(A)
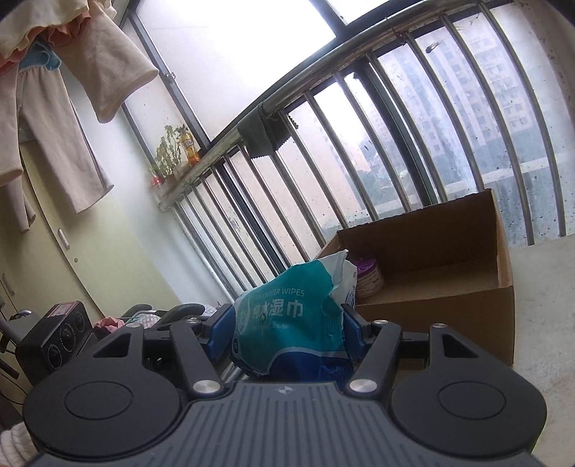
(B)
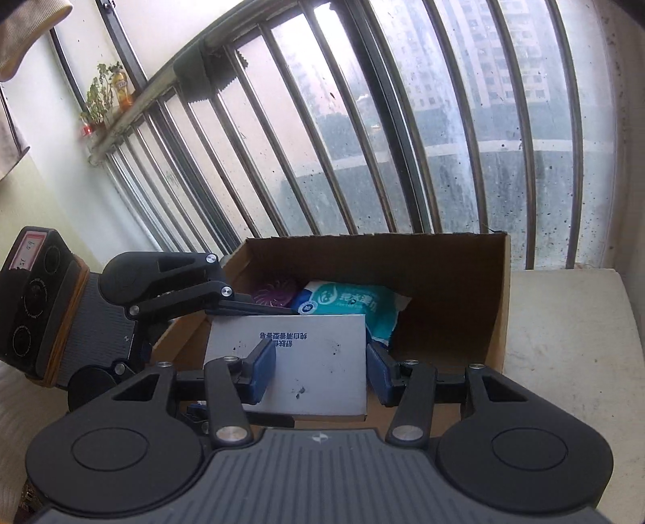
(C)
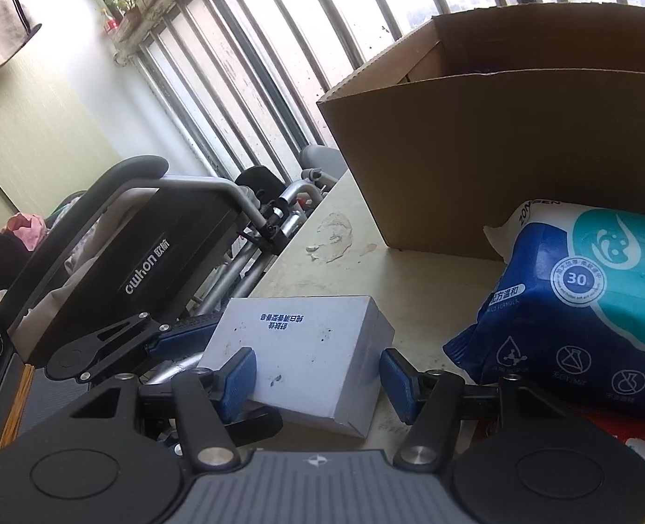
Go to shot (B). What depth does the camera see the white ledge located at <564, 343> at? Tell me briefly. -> 0.210 m from the camera.
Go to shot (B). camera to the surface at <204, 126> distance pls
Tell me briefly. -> The camera is 0.825 m from the surface at <204, 126>.
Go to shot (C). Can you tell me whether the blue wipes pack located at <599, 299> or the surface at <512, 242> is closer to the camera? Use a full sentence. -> It looks like the blue wipes pack located at <599, 299> is nearer.
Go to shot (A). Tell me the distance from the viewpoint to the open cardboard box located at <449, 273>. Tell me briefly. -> It's 0.372 m away.
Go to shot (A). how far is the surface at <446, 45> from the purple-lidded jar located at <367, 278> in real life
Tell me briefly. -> Around 0.653 m.
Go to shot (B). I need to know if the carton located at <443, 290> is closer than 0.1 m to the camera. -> No
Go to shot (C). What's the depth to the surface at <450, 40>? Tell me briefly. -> Looks like 0.273 m.
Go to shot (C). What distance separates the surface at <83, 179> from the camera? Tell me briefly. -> Depth: 0.819 m.
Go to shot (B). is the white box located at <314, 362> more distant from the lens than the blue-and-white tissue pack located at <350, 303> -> No
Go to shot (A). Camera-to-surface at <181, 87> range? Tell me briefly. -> It's about 1.147 m away.
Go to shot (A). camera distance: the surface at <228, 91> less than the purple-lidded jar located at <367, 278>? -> No
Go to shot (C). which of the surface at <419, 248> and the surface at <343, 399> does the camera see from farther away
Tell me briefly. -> The surface at <419, 248> is farther.
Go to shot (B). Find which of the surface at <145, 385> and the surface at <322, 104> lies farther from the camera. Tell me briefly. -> The surface at <322, 104> is deeper.
